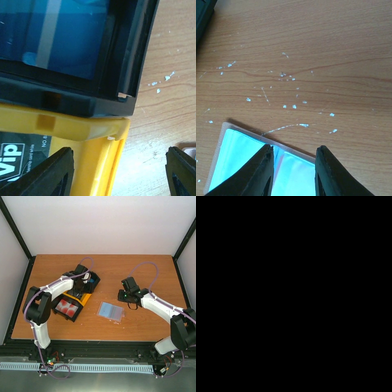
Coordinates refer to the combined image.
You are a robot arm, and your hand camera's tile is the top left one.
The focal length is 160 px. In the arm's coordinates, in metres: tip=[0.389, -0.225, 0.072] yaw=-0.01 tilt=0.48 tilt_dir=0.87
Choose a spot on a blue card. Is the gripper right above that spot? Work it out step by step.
Blue card: at (49, 32)
Going straight down, the gripper lands at: (108, 142)
Offset right in the picture ~ -0.042 m
Offset up in the picture ~ 0.085 m
Picture right, in the arm's axes = (cos(yaw), sin(yaw)) = (cos(-0.01), sin(-0.01)) = (1.000, -0.010)
Picture up, in the arm's axes = (-sin(yaw), cos(yaw)) = (0.010, 1.000)
Move = offset right * picture right + offset up * picture up = -0.042 * (1.000, -0.010) + 0.085 * (0.010, 1.000) = (-0.041, 0.085) m
Target = tip + move = (0.389, -0.225) + (-0.041, 0.085) = (0.348, -0.140) m
Distance to move = sqrt((-0.041)**2 + 0.085**2) = 0.094 m
Lined up (within 0.02 m)? 0.094 >= 0.02, so no
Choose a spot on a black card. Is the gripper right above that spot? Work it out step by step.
Black card: at (12, 161)
Going straight down, the gripper lands at: (108, 142)
Offset right in the picture ~ -0.071 m
Offset up in the picture ~ -0.015 m
Picture right, in the arm's axes = (cos(yaw), sin(yaw)) = (cos(-0.01), sin(-0.01)) = (1.000, -0.010)
Picture up, in the arm's axes = (-sin(yaw), cos(yaw)) = (0.010, 1.000)
Move = offset right * picture right + offset up * picture up = -0.071 * (1.000, -0.010) + (-0.015) * (0.010, 1.000) = (-0.071, -0.014) m
Target = tip + move = (0.389, -0.225) + (-0.071, -0.014) = (0.318, -0.239) m
Distance to move = sqrt((-0.071)**2 + (-0.014)**2) = 0.072 m
Lined up (within 0.02 m)? 0.072 >= 0.02, so no
